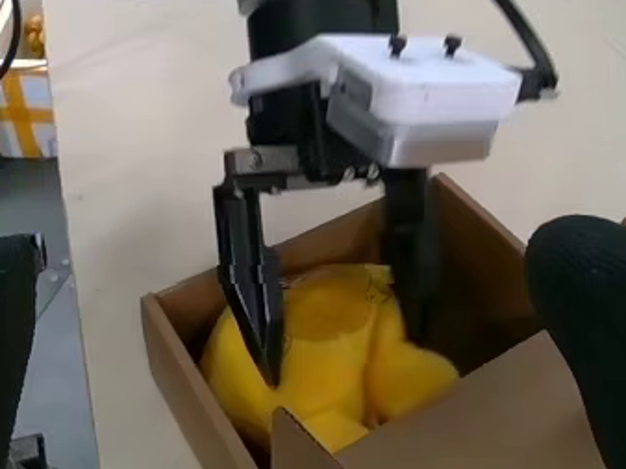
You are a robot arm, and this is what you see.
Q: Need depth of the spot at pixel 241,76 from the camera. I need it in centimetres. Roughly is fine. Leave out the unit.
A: 25
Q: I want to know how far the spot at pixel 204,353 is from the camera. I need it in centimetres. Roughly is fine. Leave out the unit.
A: 28
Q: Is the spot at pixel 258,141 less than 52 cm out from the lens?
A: yes
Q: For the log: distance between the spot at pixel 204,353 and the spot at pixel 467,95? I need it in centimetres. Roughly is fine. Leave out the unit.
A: 15
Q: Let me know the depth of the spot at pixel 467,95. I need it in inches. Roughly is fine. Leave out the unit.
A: 7
